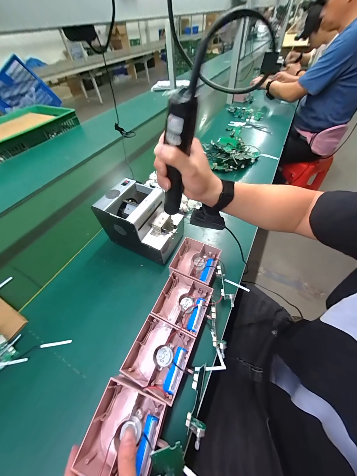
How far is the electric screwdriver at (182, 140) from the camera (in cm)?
27.2
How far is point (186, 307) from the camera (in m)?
0.341
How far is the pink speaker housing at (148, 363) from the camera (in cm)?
30.6
